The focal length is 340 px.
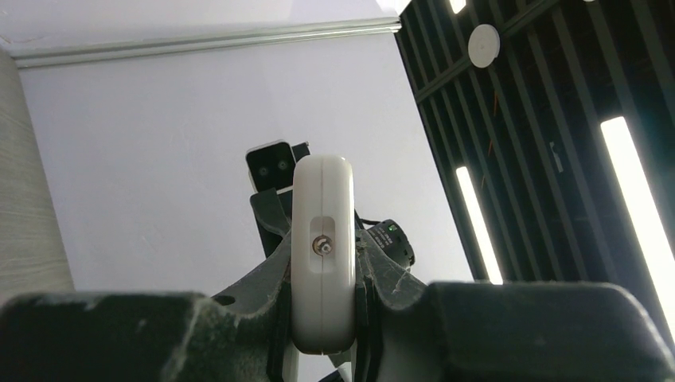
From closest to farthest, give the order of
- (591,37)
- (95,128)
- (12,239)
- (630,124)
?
(12,239)
(95,128)
(630,124)
(591,37)

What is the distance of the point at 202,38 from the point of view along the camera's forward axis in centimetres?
82.8

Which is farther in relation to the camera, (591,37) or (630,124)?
(591,37)

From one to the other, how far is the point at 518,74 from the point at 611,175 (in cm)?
75.6

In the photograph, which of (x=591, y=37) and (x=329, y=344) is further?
(x=591, y=37)

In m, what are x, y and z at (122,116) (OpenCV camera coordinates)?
(-0.481, -0.168, 0.761)

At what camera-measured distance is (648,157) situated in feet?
5.263

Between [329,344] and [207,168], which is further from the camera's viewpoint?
[207,168]

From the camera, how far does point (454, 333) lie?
0.111ft

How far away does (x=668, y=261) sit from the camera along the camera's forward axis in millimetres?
1611

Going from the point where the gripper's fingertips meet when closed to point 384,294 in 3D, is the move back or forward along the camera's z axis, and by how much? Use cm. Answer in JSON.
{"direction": "back", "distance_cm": 7.3}

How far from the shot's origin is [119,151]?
748 millimetres

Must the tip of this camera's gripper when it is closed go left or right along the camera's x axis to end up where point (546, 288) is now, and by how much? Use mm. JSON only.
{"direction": "right", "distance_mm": 24}

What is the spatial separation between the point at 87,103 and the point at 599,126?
2.118 meters

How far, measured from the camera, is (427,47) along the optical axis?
266.5 cm

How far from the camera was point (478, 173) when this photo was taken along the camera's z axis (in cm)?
254.6

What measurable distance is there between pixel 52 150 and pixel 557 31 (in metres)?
2.162

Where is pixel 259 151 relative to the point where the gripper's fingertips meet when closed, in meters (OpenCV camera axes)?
(-0.067, -0.054, 0.160)

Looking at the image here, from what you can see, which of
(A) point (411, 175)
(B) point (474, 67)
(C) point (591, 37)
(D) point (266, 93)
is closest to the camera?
(D) point (266, 93)

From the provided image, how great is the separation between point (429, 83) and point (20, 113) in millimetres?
2581

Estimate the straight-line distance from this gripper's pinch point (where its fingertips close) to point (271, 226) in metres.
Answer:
0.097

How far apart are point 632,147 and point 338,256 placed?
2097 mm

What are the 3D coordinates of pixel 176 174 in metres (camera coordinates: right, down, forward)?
(-0.368, -0.039, 0.780)

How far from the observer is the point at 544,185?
2.147 metres

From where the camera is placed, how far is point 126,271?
714 mm

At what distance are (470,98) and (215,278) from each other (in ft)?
7.341

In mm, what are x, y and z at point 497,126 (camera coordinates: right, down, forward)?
(1080, -442, 2305)
